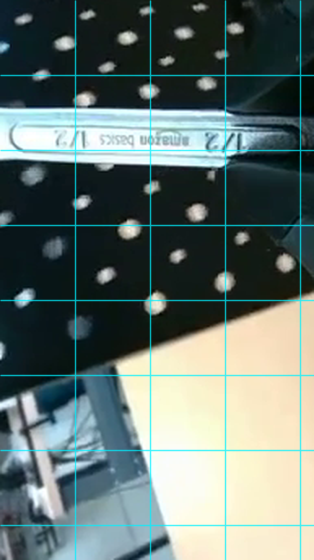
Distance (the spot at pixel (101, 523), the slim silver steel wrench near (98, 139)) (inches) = 143.9
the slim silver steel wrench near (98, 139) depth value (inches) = 4.1
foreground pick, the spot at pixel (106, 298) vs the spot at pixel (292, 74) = spot at pixel (292, 74)
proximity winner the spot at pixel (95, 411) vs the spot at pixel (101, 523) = spot at pixel (95, 411)
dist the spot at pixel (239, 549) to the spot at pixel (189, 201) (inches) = 25.2
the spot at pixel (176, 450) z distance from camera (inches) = 32.7
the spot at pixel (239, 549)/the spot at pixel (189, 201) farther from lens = spot at pixel (239, 549)
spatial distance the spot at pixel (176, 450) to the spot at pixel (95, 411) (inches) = 65.1
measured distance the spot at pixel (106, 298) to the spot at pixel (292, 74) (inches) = 4.3
